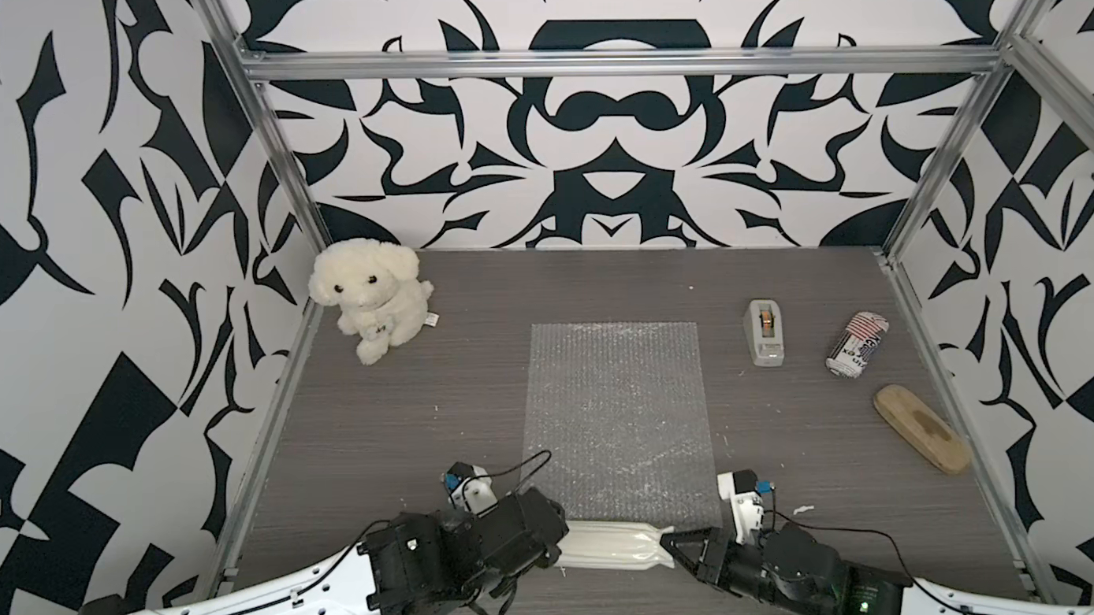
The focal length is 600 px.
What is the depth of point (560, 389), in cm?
102.0
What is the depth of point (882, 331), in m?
1.068
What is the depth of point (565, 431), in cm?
97.1
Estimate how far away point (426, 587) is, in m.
0.503
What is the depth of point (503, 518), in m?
0.550
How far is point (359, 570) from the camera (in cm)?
50.6
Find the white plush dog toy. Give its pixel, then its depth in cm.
(385, 302), 99.7 cm
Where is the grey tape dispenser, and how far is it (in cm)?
(765, 320), 105.7 cm
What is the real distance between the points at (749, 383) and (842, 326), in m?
0.212
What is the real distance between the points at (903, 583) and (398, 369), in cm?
81.4
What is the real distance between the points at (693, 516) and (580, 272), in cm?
56.9
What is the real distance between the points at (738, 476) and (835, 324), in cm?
44.8
